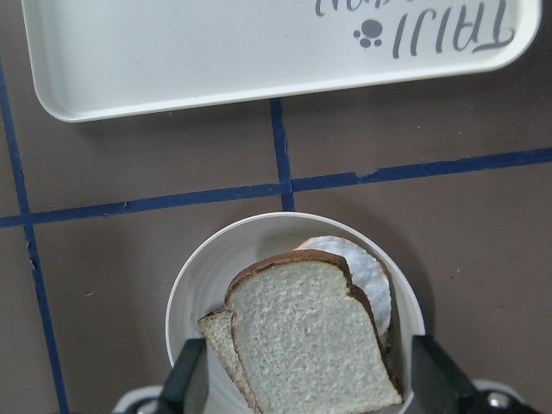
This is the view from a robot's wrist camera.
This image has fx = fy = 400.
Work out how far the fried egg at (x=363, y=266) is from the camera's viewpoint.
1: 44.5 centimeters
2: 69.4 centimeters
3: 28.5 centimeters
3: 28.5 centimeters
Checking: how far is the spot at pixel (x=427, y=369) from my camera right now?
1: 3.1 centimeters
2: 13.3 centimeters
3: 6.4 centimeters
2: 13.3 centimeters
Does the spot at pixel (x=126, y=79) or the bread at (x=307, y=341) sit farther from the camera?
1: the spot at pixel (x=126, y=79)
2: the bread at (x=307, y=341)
1: the spot at pixel (x=126, y=79)
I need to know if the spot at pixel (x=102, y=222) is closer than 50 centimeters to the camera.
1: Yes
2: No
1: Yes
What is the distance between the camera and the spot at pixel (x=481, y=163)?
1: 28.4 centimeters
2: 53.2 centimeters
1: 28.4 centimeters
